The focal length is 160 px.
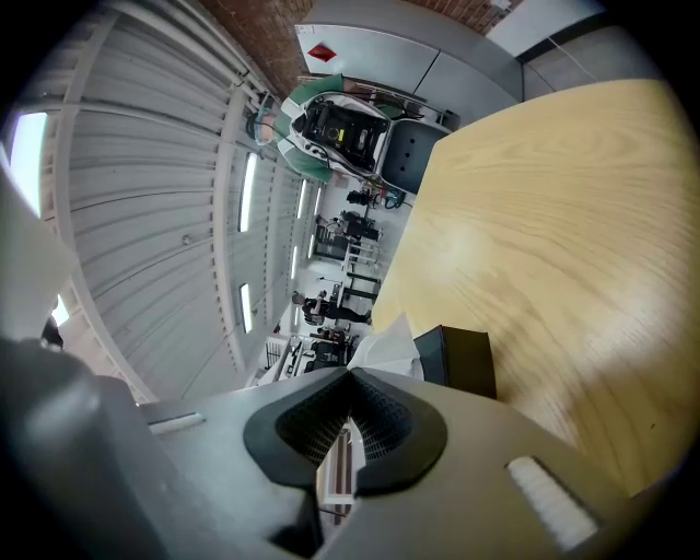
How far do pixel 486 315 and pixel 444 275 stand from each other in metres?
0.11

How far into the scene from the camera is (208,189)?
163.9 cm

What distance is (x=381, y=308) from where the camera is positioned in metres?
0.54

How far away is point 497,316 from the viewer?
0.15 metres

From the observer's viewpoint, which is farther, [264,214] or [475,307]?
[264,214]

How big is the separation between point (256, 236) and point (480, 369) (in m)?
4.04

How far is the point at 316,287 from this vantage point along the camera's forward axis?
4643 millimetres

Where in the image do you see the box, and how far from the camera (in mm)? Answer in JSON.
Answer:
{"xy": [457, 358], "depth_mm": 134}

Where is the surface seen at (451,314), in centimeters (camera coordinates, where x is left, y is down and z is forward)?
(-15.2, 4.6, 22.7)

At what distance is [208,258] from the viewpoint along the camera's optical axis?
202.4 cm

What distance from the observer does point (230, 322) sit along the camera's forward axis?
108.20 inches

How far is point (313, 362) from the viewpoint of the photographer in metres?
3.53

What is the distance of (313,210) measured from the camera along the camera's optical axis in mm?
4670

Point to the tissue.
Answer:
[391,343]

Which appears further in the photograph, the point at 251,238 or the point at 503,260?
the point at 251,238

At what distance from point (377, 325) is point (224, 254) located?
8.921 feet

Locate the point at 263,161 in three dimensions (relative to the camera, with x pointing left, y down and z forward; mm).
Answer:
(1746, -2451, 2636)

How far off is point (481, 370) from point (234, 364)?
179.92 inches

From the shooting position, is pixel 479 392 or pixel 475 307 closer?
pixel 479 392
